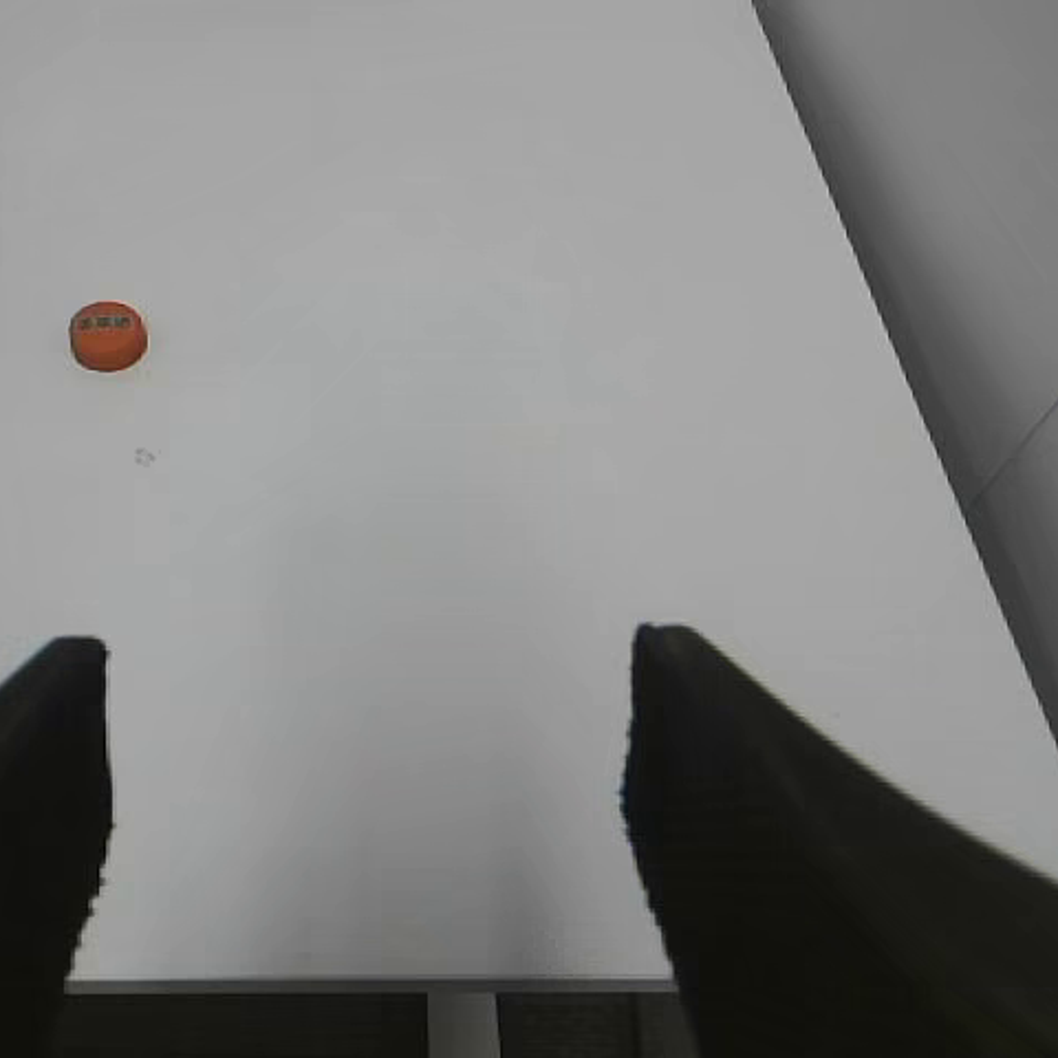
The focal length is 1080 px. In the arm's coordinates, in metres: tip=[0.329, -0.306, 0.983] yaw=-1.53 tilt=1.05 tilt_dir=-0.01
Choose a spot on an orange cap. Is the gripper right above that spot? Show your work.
Orange cap: pixel (109, 331)
Where the gripper would land: (289, 1044)
Gap right in the picture ≈ -0.079 m
Gap up in the picture ≈ 0.246 m
Picture right, in the arm's axes = (cos(yaw), sin(yaw)) = (cos(-1.53), sin(-1.53)) = (0.041, -0.999)
Picture up, in the arm's axes = (-sin(yaw), cos(yaw)) = (0.999, 0.041)
Move = gap right · picture right + gap up · picture up = -0.079 · (0.041, -0.999) + 0.246 · (0.999, 0.041) = (0.243, 0.089) m
Target = tip + move = (0.329, -0.306) + (0.243, 0.089) = (0.572, -0.217) m
Distance to move = √(0.243² + 0.089²) = 0.259 m
Lined up (within 0.02 m)? 0.259 ≥ 0.02, so no
